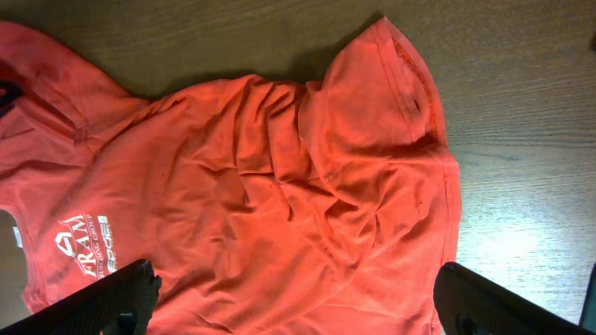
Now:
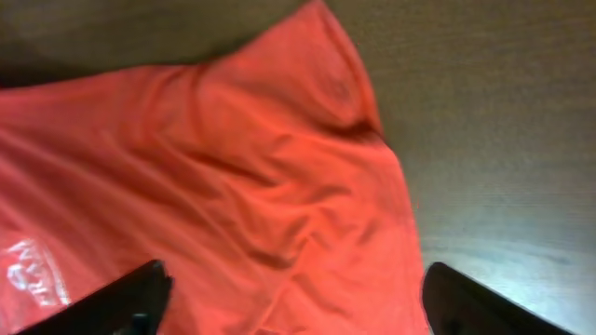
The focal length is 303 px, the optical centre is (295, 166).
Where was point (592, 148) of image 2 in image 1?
[532, 45]
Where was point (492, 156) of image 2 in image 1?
[441, 65]
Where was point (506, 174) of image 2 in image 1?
[456, 81]
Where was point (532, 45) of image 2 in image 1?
out of view
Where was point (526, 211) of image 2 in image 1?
[477, 115]
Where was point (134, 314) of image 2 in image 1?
on the gripper
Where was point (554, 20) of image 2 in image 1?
out of view
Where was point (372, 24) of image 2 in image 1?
out of view
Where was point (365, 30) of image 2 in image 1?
out of view
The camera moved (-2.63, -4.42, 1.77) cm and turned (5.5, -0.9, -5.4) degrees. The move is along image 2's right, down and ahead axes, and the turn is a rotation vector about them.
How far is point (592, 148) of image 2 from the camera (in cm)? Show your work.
Same point in image 1: (532, 45)
Lens distortion: small
Without the rotation = (532, 45) rotated by (-5.5, 0.9, 5.4) degrees = (541, 99)
Disparity in x = 541 − 592 = -51 px
Pixels from centre = 541 − 295 = 246 px
Depth = (focal length × move right − pixels from centre × move ahead) / disparity = (303 × (-2.63) − 246 × 1.77) / (-51) = (-796.89 − 435.42) / (-51) = -1232.31 / (-51) = 24.2 cm
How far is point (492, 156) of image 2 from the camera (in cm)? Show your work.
Same point in image 1: (441, 65)
Lens distortion: small
Without the rotation = (441, 65) rotated by (-5.5, 0.9, 5.4) degrees = (451, 110)
Disparity in y = 110 − 156 = -46 px
Pixels from centre = 110 − 166 = -56 px
Depth = (focal length × move down − pixels from centre × move ahead) / disparity = (303 × (-4.42) − (-56) × 1.77) / (-46) = (-1339.26 − (-99.12)) / (-46) = -1240.14 / (-46) = 27.0 cm
